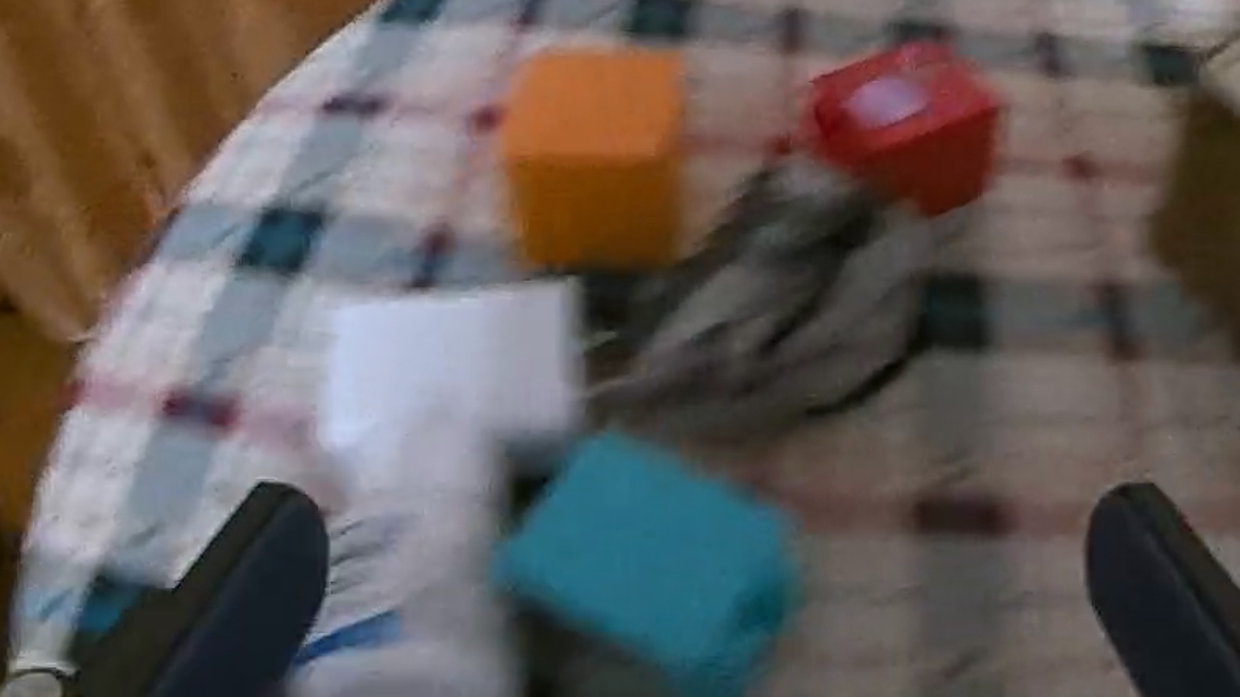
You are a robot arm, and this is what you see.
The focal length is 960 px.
To close the gap between the red cube at (906, 120) and the orange cube at (595, 120) by moving only the red cube at (906, 120), which way should the arm slide it in the image, right or left? Left.
With pixel columns counted from the left edge, is the red cube at (906, 120)'s column minus the centre column positive or negative? Positive.
